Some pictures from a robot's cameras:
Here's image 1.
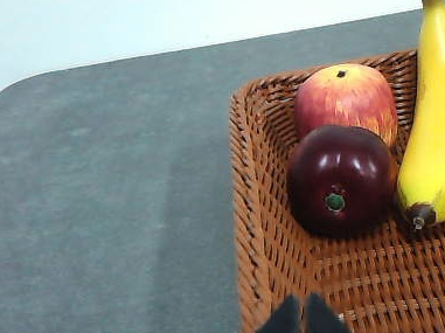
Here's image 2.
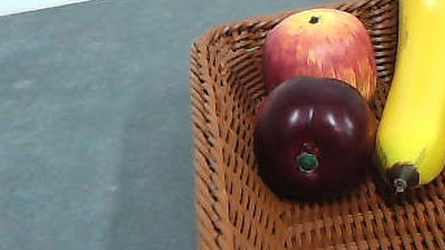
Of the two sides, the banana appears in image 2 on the right.
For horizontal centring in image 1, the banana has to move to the left.
